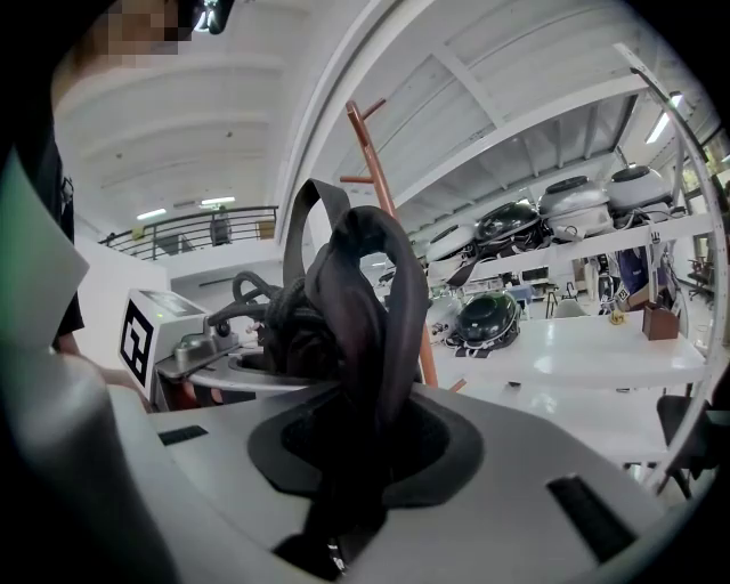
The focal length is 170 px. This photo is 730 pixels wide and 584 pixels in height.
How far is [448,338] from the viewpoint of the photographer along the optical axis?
103.4 centimetres

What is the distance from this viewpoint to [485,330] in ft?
2.539

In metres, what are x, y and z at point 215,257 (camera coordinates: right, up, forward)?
(-3.456, 0.859, 3.128)

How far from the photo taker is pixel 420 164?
2029 mm

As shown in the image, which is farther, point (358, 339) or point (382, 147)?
point (382, 147)

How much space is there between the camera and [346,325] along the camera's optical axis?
9.0 centimetres

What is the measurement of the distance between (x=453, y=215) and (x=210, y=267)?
4528 millimetres

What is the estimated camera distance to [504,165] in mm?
596

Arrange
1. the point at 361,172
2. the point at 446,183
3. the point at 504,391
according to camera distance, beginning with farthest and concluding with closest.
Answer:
the point at 361,172 > the point at 504,391 > the point at 446,183

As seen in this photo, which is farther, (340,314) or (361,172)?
(361,172)

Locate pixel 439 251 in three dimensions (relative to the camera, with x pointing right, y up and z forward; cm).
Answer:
(38.1, 23.1, 86.2)

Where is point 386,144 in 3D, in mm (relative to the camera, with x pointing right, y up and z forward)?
(206, 1677, 1559)

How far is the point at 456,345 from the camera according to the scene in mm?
927

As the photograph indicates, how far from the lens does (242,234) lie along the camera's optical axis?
3.552 meters

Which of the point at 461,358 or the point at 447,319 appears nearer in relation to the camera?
the point at 461,358

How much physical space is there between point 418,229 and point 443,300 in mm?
757

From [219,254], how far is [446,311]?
454.8cm

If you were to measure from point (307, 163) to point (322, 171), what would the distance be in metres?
0.208

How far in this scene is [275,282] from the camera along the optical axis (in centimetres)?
433.6

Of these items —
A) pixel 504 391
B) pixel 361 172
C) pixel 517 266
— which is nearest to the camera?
pixel 517 266

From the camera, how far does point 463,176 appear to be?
0.676 meters

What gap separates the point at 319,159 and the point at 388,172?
45.20 inches

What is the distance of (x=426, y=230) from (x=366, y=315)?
1.630m
